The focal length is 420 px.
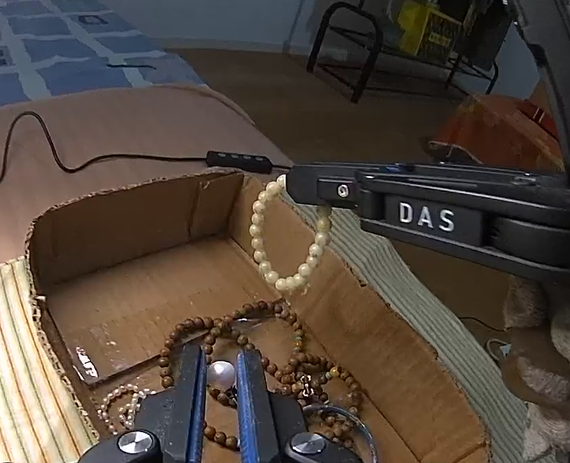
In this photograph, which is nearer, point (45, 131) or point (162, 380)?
point (162, 380)

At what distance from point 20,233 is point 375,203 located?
0.271 meters

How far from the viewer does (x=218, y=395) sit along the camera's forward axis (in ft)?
0.759

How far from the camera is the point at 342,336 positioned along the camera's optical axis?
274mm

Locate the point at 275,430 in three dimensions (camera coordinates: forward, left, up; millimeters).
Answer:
(84, 1, -43)

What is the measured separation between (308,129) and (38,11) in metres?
0.927

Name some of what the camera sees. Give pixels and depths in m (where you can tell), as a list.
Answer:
- white pearl (220, 373)
- cardboard box (395, 329): 0.248 m

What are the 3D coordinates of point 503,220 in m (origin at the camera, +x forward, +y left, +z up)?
(0.104, -0.060, 0.004)

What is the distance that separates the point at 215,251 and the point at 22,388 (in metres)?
0.173

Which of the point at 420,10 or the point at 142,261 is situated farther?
the point at 420,10

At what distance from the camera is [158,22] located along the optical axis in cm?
152.9

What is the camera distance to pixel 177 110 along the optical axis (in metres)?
0.498

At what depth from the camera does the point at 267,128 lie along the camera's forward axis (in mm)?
1320

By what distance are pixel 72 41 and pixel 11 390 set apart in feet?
2.220

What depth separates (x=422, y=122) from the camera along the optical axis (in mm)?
1896

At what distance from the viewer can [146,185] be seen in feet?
0.851

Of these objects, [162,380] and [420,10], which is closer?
[162,380]

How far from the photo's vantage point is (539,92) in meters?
1.504
